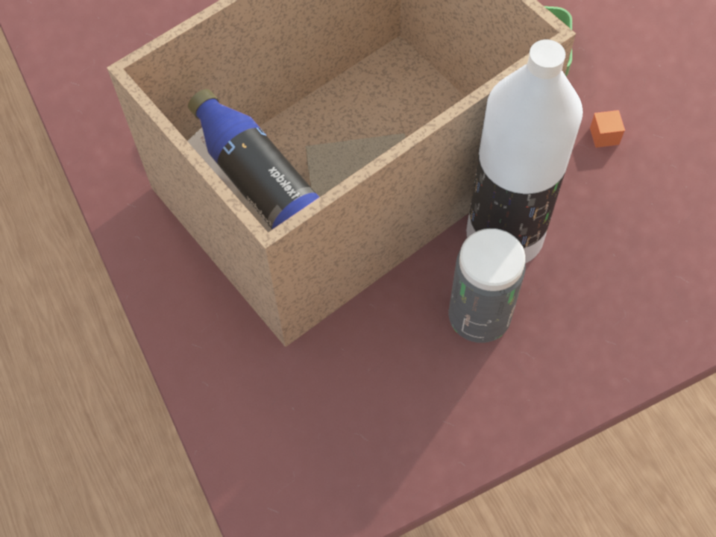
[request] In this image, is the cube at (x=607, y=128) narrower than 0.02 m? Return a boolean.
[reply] false
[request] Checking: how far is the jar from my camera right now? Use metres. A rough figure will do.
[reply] approx. 0.95 m
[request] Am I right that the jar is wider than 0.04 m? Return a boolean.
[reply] true
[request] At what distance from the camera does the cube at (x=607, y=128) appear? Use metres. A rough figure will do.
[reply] approx. 1.16 m
